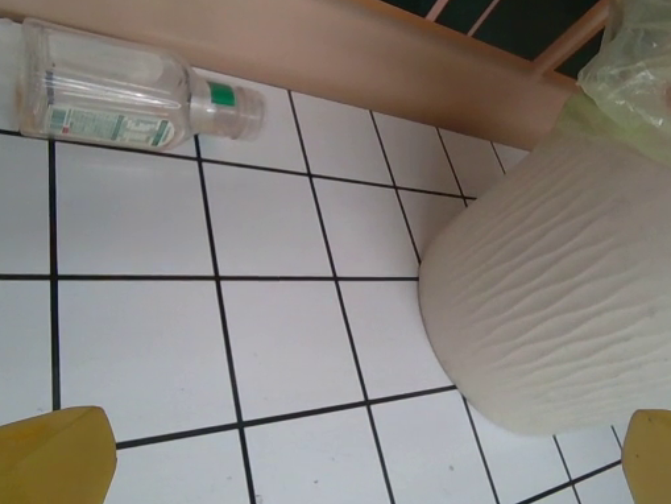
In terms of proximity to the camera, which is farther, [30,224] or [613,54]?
[30,224]

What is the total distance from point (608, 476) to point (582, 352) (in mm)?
228

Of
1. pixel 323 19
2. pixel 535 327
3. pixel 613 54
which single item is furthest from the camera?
pixel 323 19

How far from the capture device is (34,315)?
0.970ft

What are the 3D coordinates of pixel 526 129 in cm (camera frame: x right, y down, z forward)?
(25.7, -16.4, 68.5)

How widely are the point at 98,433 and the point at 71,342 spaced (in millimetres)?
233

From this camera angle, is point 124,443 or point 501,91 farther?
point 501,91

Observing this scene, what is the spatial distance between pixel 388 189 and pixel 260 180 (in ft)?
0.46

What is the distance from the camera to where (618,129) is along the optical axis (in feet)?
0.97

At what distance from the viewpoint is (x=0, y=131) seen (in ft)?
1.09

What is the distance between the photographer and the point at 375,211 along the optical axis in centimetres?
48.5

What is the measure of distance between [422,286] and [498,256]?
0.310 ft

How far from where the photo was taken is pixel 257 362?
354 millimetres

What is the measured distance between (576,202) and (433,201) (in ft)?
0.73

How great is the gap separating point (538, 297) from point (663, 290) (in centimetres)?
8.1

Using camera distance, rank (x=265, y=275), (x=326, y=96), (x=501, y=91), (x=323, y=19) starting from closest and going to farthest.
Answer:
(x=265, y=275), (x=323, y=19), (x=326, y=96), (x=501, y=91)

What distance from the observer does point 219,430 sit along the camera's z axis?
319 millimetres

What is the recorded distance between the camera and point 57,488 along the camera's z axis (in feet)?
0.27

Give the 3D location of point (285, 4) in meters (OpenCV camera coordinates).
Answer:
(-0.041, -0.202, 0.424)

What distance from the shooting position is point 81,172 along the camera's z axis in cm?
34.9

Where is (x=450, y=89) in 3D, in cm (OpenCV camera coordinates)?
(12.9, -18.2, 57.5)

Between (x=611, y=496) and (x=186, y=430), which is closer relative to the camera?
(x=186, y=430)

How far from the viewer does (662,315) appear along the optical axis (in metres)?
0.29
